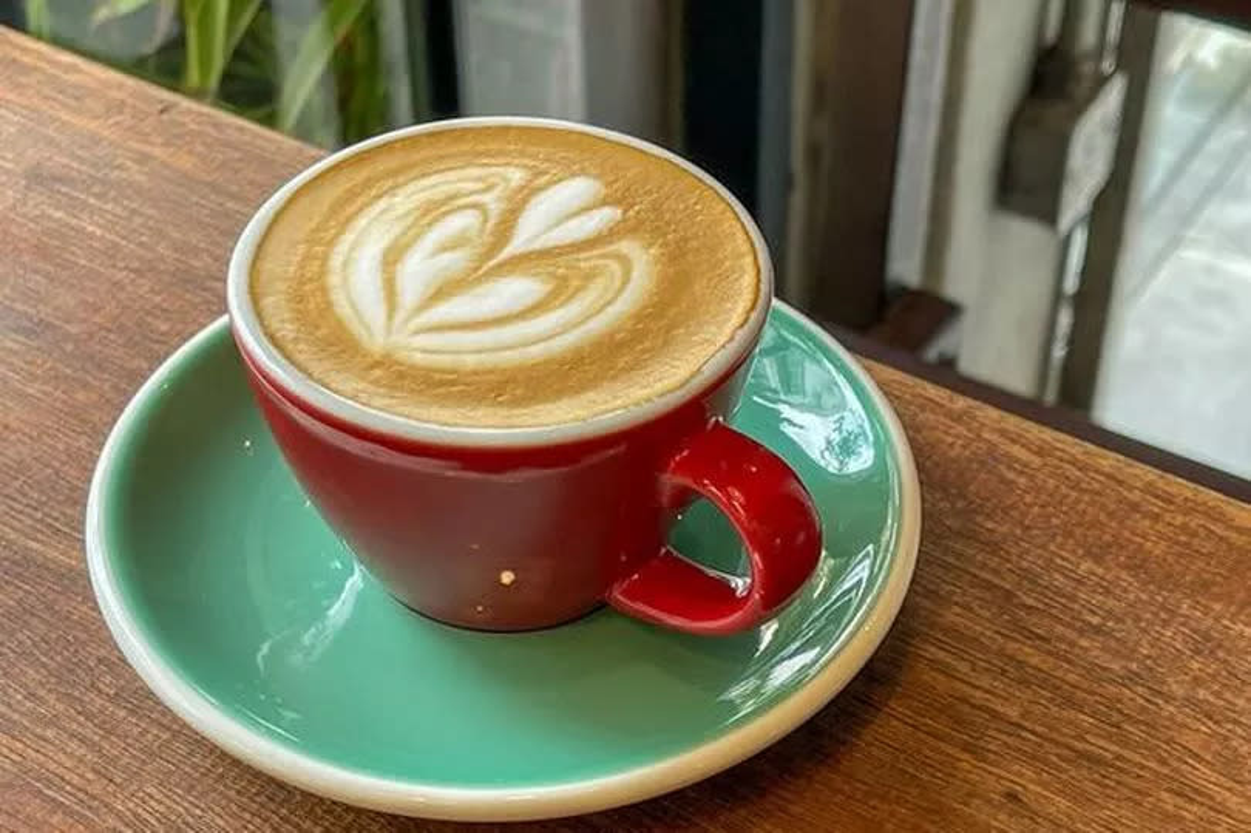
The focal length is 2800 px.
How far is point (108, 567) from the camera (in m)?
0.526
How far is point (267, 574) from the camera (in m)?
0.539
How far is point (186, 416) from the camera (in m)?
0.568
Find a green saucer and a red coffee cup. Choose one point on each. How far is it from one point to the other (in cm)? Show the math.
Green saucer: pixel (451, 688), depth: about 51.3 cm
Red coffee cup: pixel (542, 479), depth: about 48.4 cm
Offset in the image plane: about 4.3 cm
Depth offset = 51.3 - 48.4 = 2.9 cm
Total distance = sqrt(offset in the image plane^2 + depth offset^2) = sqrt(4.3^2 + 2.9^2) = 5.2 cm
